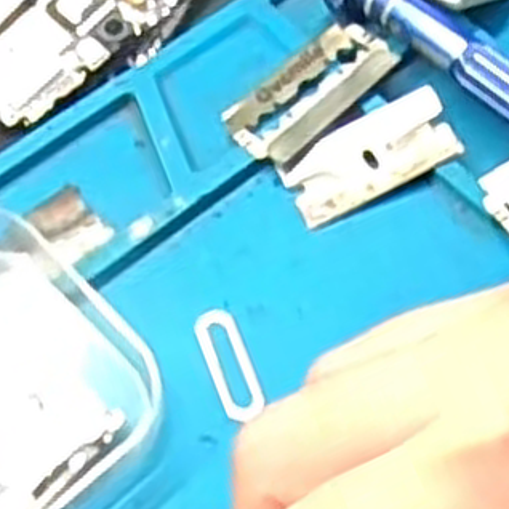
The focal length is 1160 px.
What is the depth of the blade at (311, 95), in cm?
27.1
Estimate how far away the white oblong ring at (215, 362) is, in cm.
23.8
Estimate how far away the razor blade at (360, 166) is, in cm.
26.3
